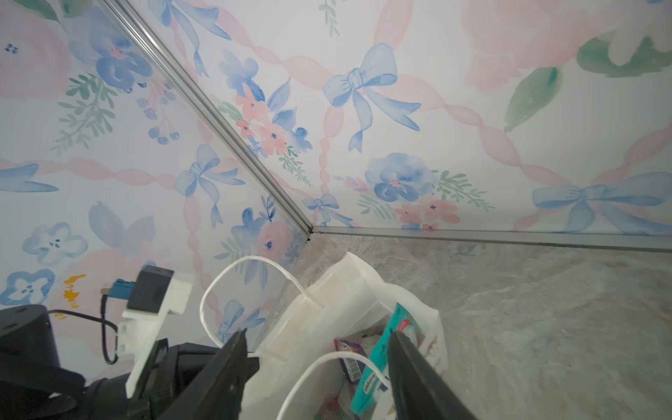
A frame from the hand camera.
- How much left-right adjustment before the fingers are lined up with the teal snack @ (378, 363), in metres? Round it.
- right by 0.07 metres
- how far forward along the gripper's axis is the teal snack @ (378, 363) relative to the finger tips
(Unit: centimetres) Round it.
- 12 centimetres
